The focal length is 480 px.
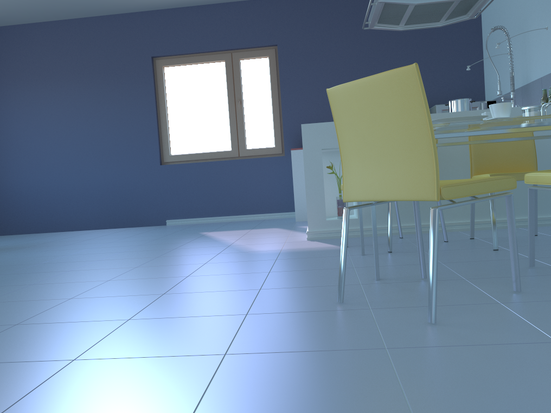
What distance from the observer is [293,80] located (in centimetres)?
546

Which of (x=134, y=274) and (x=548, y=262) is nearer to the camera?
(x=548, y=262)

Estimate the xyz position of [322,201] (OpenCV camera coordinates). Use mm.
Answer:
(327, -32, 3314)

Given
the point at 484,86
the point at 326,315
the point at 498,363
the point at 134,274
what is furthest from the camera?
the point at 484,86

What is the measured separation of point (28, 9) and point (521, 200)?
208 inches

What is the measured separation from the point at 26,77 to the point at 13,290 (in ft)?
14.4

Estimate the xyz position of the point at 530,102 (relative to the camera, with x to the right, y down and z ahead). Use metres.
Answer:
(2.21, -0.90, 4.17)

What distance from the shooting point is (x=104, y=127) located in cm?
569

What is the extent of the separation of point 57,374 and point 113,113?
16.4 ft

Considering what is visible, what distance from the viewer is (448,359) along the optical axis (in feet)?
3.45

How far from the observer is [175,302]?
176cm

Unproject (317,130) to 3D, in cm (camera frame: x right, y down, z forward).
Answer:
(29, -52, 329)

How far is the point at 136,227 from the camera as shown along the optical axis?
5633mm

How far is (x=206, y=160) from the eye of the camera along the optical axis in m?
5.67

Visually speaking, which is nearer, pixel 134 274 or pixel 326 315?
pixel 326 315

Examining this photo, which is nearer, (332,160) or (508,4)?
(332,160)

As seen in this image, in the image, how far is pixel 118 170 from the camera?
18.7 ft

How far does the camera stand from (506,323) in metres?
1.26

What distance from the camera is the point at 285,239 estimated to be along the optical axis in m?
3.48

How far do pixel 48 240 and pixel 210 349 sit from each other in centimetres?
413

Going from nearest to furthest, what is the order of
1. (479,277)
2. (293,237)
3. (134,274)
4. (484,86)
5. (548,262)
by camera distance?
1. (479,277)
2. (548,262)
3. (134,274)
4. (293,237)
5. (484,86)

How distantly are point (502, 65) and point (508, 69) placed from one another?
17 cm

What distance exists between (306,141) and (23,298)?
199 cm
